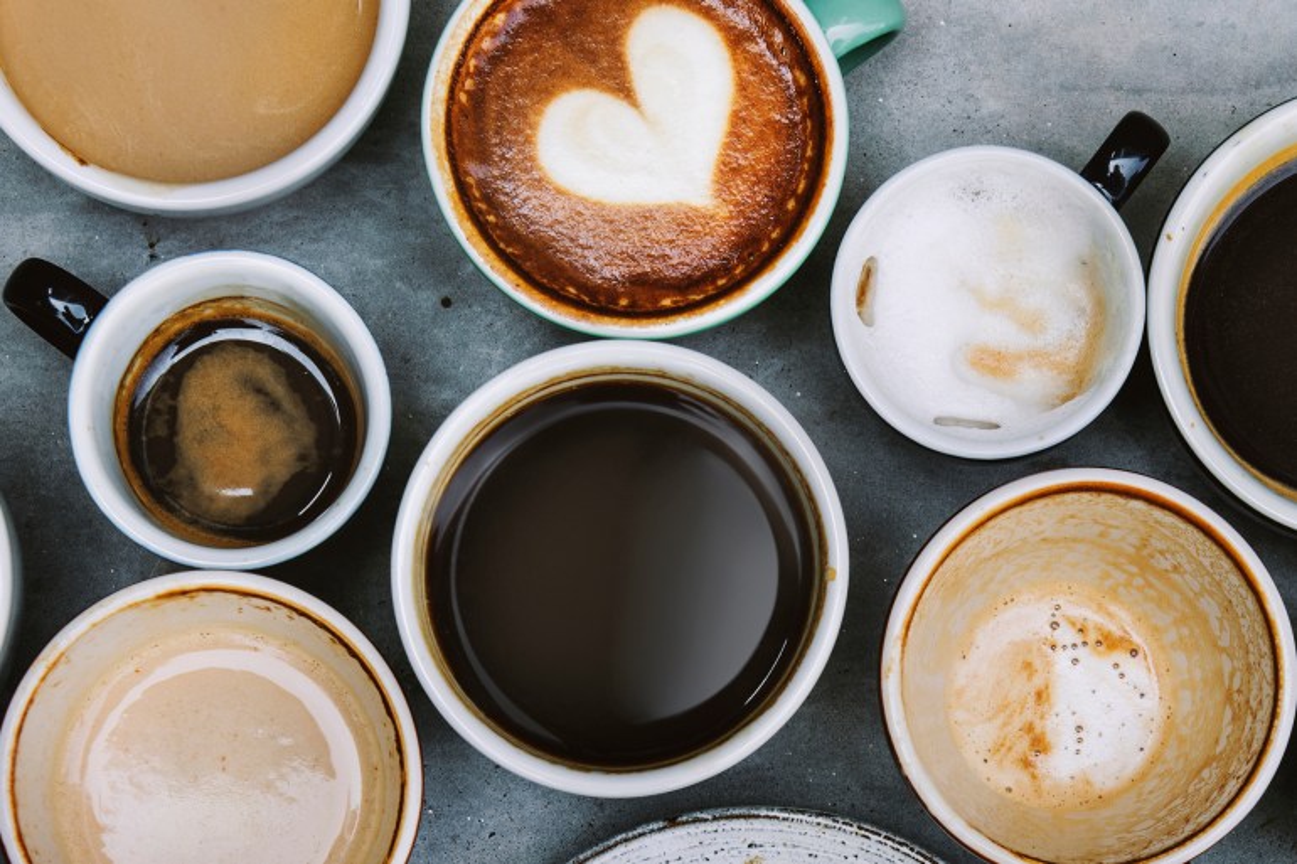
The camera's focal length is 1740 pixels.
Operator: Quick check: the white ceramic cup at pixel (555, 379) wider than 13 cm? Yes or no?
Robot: no
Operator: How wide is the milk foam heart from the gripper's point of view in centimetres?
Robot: approx. 4.5 cm
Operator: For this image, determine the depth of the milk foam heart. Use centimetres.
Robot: approx. 37.4 cm
